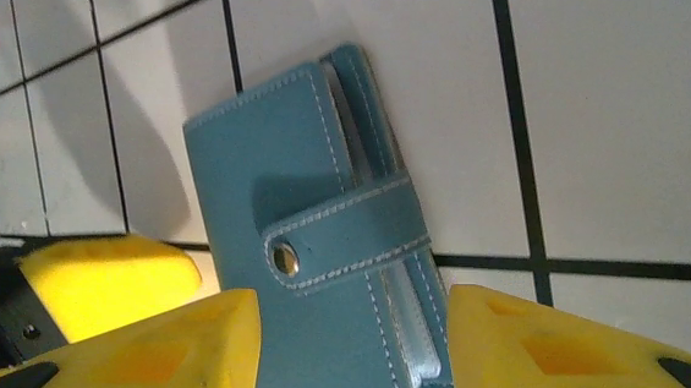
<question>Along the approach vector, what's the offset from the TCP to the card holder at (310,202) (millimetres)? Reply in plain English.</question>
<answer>The along-axis distance from the fingertips to the card holder at (310,202) works out to 47 mm.</answer>
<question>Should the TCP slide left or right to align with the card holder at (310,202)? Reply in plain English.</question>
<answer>Horizontally, the card holder at (310,202) is offset from the gripper to the left.</answer>
